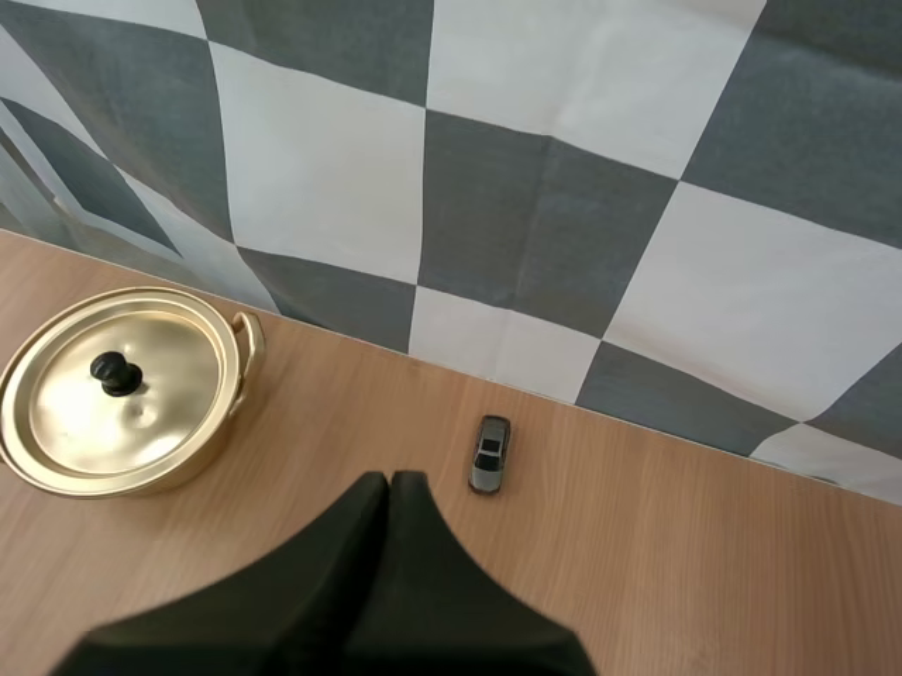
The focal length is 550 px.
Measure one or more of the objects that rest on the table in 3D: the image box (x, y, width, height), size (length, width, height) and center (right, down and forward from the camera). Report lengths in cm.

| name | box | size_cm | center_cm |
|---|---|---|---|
| gray toy car | [469, 415, 41, 79] | [6.1, 2.6, 2.2] | [3.1, 9.6, 44.6] |

